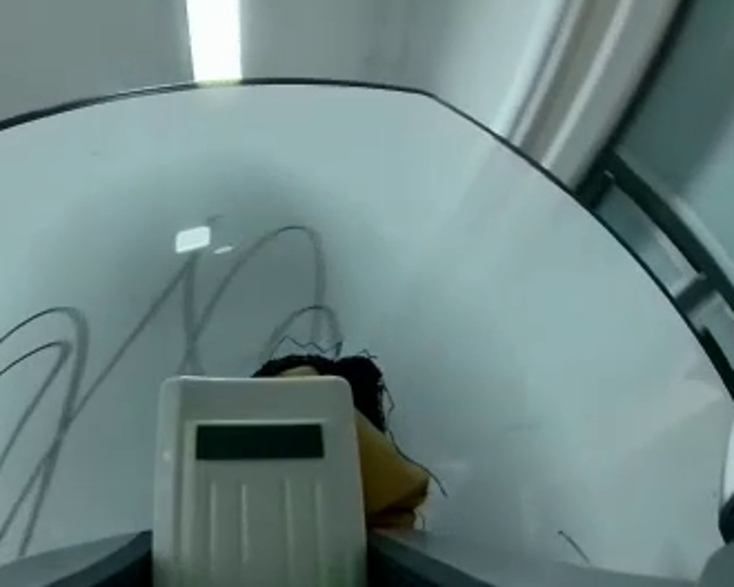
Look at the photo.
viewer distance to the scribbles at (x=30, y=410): 8.0 centimetres.
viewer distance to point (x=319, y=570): 7.3 centimetres.
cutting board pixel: Not in frame.
